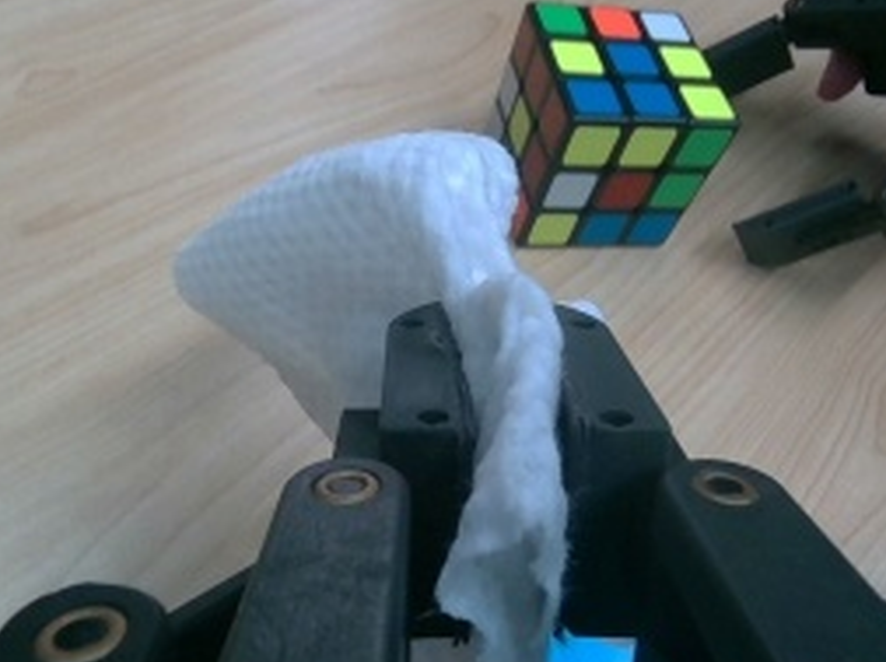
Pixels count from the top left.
Operator: With fake shallow focus locked on the nearest part of the scene, which of the cube at (614,124) or the white wipe would look crisper?
Robot: the white wipe
Operator: To guard the white wipe against a sideways collision with the cube at (614,124), on which side of the white wipe should a bumper go, left or right?
Robot: right
Operator: If I poke the left side of the white wipe, as seen in the image, does it move closer to the cube at (614,124)?
Robot: yes
